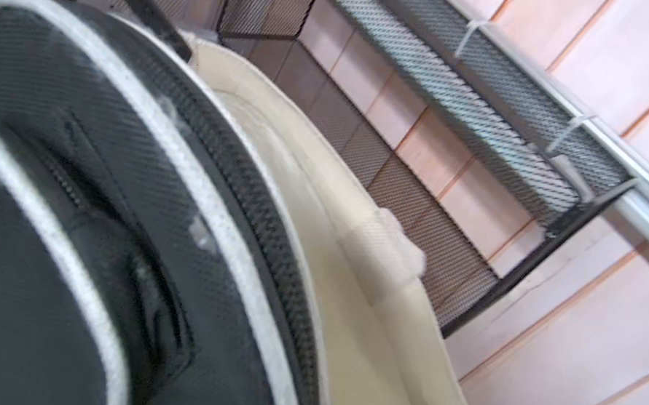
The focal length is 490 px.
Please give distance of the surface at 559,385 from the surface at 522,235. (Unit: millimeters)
133 millimeters.

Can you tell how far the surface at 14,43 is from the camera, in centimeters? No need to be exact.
10 centimeters.

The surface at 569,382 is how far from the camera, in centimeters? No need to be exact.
46 centimeters.

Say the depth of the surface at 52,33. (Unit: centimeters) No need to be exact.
9 centimeters.

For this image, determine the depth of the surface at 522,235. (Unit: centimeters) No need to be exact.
48 centimeters.

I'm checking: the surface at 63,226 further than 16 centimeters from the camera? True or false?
False.

